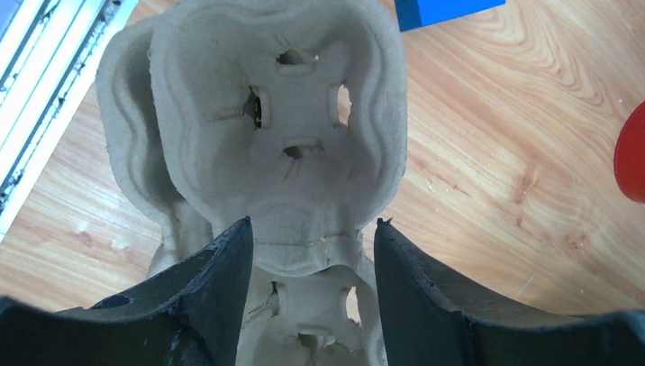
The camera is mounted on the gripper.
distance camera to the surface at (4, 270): 243 mm
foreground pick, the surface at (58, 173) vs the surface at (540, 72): the surface at (58, 173)
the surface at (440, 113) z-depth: 301 mm
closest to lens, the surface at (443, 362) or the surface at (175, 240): the surface at (443, 362)
